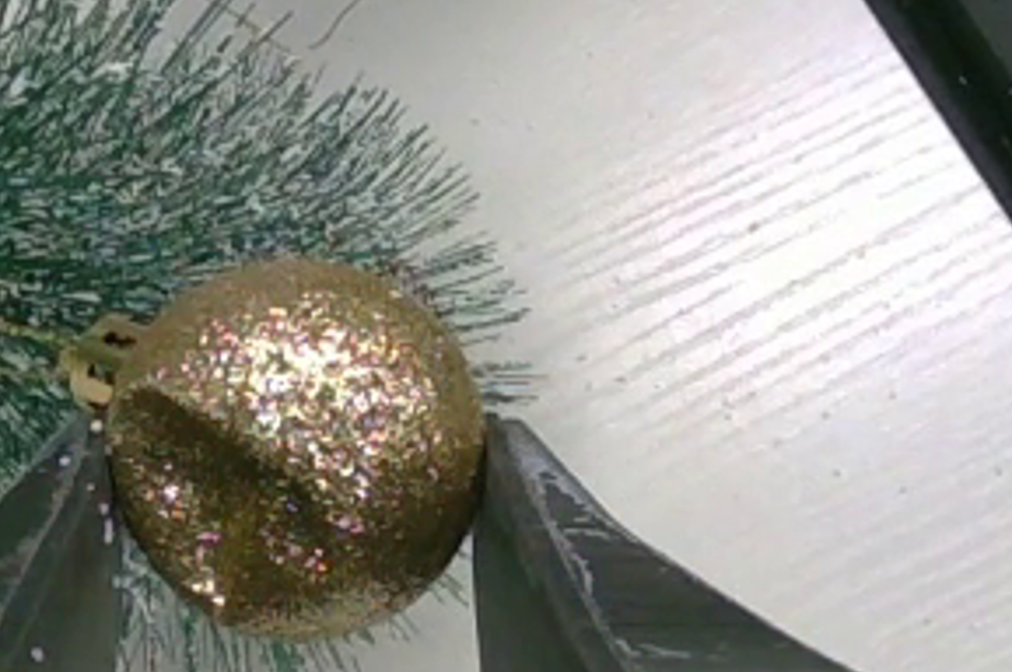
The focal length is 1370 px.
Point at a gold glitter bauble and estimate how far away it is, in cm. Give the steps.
Position in the image: (295, 421)
Endpoints: (294, 260), (294, 638)
Size in the image = 638 - 260 = 378 px
Physical size ~ 3.6 cm
Distance from the camera = focal length * physical size / size in the image = 1370 * 3.6 / 378 = 13.0 cm
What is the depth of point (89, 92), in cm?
19.8
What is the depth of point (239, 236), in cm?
22.1
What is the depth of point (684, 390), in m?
0.320
